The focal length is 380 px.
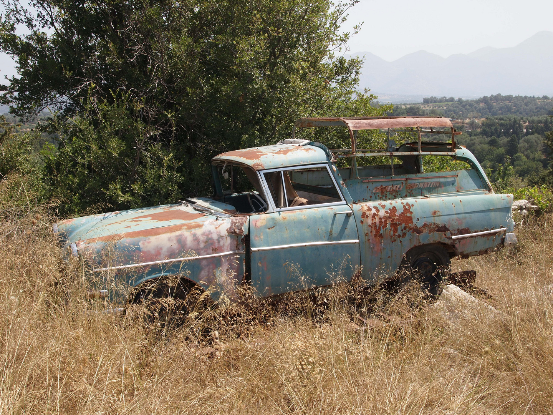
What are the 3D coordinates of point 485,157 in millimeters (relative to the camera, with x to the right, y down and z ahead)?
(20667, -4915, 38031)

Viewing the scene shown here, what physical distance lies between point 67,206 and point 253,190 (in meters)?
2.80

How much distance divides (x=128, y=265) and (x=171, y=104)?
14.2ft

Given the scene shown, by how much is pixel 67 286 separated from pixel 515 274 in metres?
5.41

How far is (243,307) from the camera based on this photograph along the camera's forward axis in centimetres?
354

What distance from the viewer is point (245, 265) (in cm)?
372

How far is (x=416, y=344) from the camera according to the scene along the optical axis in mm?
3262

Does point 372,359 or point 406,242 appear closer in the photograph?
point 372,359

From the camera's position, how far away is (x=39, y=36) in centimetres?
646

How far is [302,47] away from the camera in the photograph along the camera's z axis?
21.6 feet

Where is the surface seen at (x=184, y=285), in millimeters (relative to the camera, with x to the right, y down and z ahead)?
(-848, 714, 3533)

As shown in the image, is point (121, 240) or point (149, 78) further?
point (149, 78)

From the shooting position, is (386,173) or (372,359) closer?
(372,359)

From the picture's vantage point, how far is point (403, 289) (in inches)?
151

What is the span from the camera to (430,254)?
4516 mm

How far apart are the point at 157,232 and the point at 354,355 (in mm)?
1984

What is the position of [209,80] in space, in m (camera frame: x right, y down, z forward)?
(-1.09, -2.08, 6.29)

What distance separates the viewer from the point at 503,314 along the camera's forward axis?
3686 millimetres

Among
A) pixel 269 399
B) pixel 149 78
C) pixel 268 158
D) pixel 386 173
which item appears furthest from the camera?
pixel 149 78

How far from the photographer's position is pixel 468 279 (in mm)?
4824

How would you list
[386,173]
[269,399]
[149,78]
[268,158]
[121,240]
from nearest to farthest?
1. [269,399]
2. [121,240]
3. [268,158]
4. [386,173]
5. [149,78]

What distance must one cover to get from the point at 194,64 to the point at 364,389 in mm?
5342

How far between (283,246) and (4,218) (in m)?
3.53
